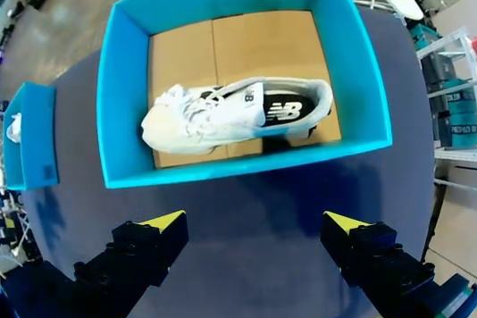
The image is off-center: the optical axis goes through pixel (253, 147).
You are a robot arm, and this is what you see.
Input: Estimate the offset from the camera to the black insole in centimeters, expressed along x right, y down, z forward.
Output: (4.3, -5.6, 28.1)
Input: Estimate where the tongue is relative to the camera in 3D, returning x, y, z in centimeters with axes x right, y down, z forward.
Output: (-1.3, -4.8, 21.2)
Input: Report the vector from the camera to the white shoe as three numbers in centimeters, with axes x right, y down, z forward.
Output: (-8.0, -3.3, 23.7)
